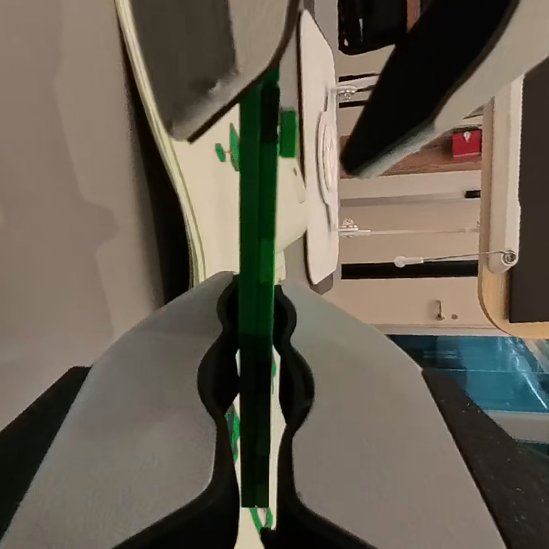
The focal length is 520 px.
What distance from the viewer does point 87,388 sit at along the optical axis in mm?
87

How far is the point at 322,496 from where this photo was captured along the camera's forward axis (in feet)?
0.227

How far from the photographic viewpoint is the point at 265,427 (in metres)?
0.105

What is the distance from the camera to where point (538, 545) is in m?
0.064

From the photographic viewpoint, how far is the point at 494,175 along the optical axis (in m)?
0.451

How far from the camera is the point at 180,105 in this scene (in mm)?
76

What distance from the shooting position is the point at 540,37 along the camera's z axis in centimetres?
8.4

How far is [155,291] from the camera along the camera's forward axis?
0.197 m

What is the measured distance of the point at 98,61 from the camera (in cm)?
16.8

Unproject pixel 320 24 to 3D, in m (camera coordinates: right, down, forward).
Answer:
(0.042, -0.235, 0.527)
